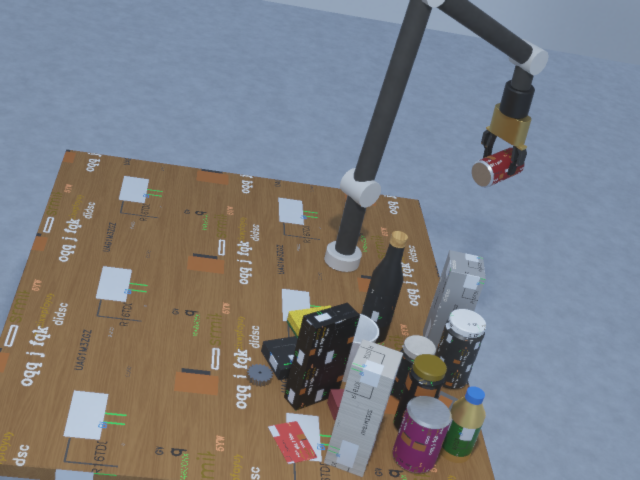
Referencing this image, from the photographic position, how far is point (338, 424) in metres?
1.490

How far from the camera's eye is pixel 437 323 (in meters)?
1.788

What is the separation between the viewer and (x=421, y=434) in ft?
4.959

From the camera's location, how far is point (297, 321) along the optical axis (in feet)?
5.875

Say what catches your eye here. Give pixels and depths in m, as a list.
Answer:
- can (493, 168): 2.170 m

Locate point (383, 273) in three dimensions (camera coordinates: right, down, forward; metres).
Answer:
(0.117, 0.062, 1.750)

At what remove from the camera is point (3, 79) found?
4.342m

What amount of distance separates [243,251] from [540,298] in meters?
1.996

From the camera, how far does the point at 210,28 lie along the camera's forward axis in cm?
534.5

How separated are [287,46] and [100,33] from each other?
1.035 metres

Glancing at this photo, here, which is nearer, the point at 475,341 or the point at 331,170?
the point at 475,341

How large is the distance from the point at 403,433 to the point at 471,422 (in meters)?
0.114

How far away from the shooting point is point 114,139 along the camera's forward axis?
408.3 centimetres

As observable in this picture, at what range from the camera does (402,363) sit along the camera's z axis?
166.3cm

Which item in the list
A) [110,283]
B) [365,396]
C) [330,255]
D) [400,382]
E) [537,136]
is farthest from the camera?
[537,136]

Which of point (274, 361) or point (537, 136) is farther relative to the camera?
point (537, 136)

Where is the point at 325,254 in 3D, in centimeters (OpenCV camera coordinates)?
(1.2, 3.1, 202.3)

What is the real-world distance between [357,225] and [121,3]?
12.697 ft
